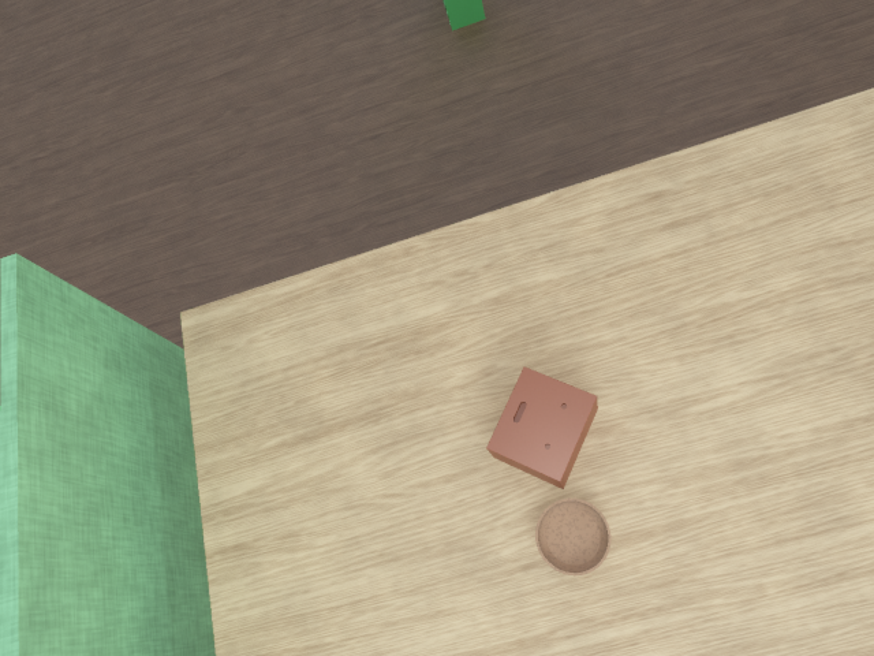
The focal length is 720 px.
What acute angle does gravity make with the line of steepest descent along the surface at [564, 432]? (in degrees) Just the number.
90

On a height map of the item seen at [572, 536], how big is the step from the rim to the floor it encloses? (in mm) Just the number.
17

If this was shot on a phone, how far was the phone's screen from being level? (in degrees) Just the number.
23

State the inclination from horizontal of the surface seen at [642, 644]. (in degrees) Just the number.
0

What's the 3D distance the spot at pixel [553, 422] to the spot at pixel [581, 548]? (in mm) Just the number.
142

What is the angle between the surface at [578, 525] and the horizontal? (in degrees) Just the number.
0

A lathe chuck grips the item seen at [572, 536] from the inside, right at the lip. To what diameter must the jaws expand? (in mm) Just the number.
75

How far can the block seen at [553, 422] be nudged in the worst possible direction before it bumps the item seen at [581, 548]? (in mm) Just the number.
12

